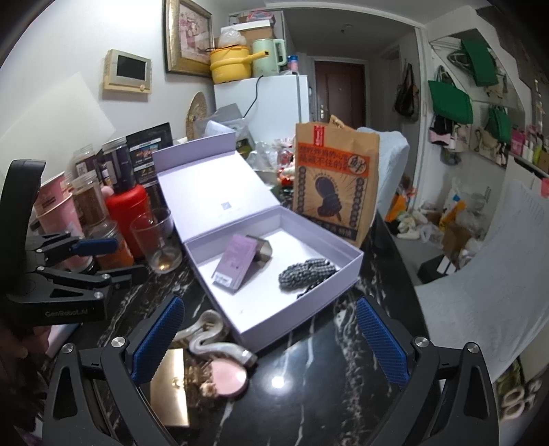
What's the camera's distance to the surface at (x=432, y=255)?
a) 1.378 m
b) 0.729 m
a

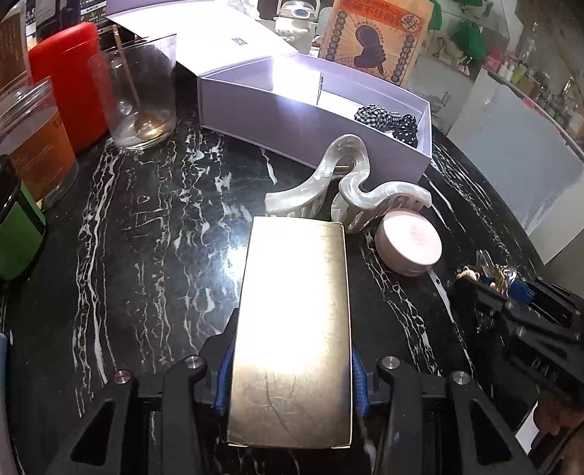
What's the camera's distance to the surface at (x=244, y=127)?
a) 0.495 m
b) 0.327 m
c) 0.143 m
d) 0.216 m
d

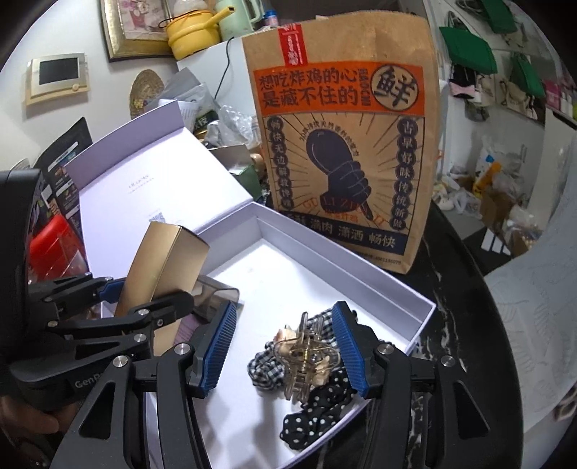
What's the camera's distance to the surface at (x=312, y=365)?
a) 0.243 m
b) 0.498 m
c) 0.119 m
c

